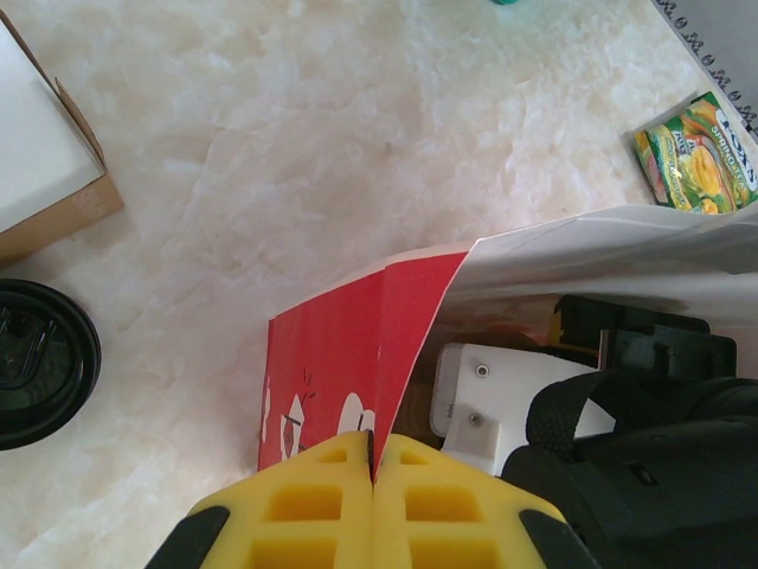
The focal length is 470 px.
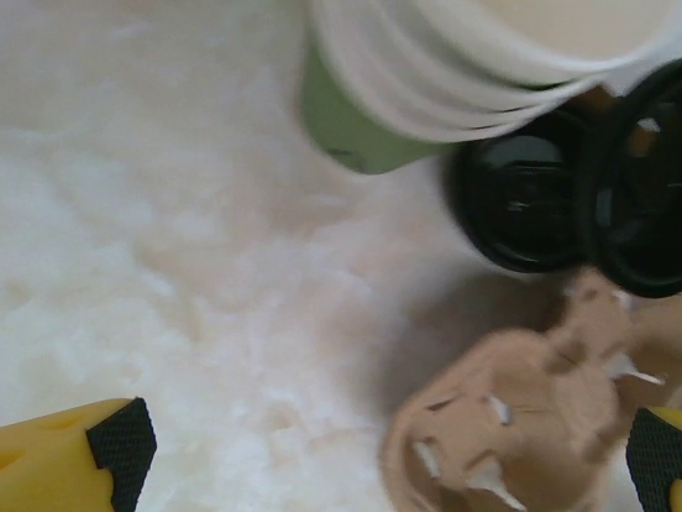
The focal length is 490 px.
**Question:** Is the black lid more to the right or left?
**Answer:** right

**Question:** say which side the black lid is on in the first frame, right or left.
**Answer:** left

